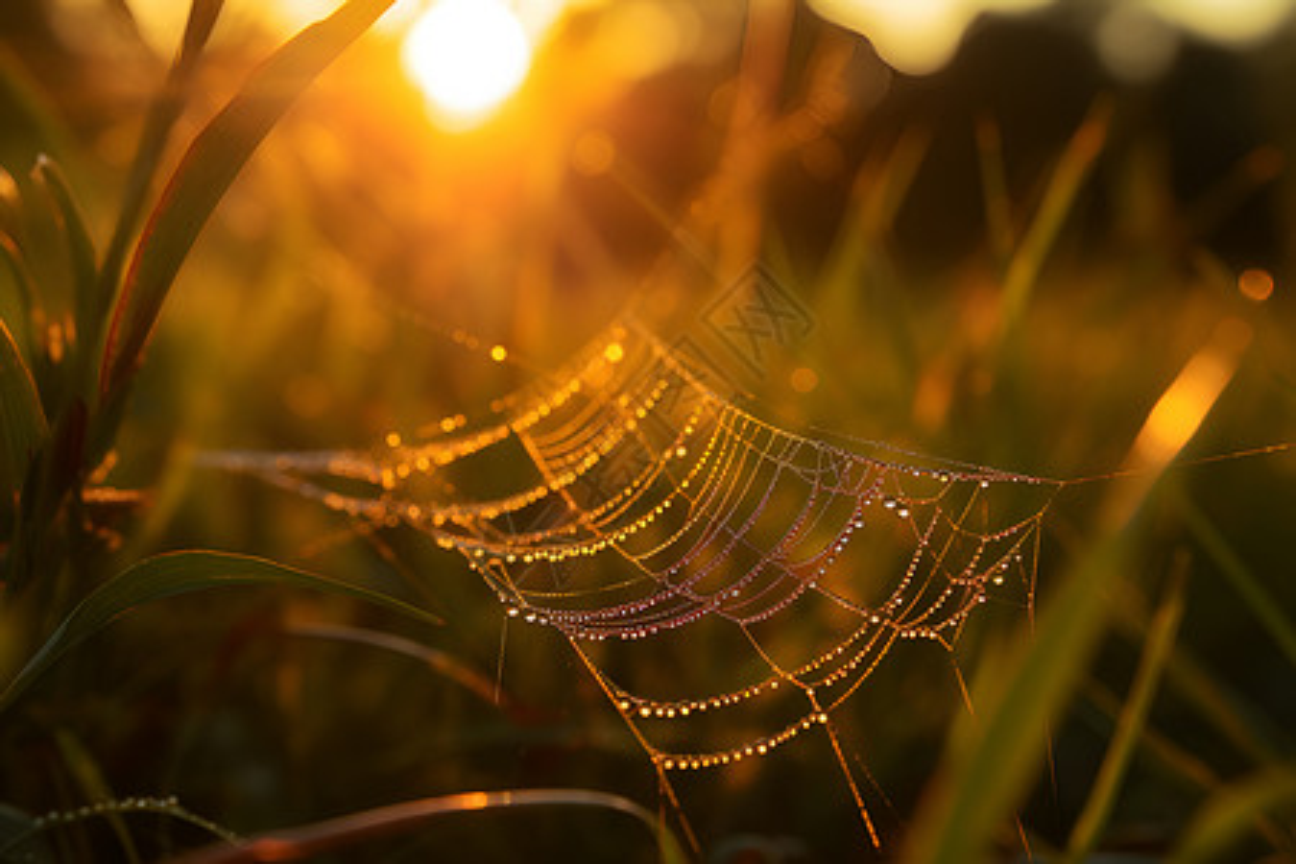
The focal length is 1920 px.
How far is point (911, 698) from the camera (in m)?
0.568
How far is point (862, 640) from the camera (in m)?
0.571
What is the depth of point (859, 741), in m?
0.544
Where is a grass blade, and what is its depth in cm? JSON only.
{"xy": [70, 234], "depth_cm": 43.4}
